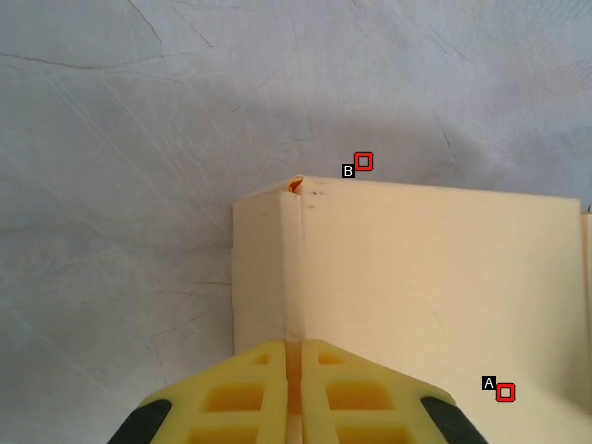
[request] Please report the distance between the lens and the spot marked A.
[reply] 13.9 cm.
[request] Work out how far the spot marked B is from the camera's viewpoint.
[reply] 16.6 cm.
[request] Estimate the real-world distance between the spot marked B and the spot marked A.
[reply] 11.0 cm.
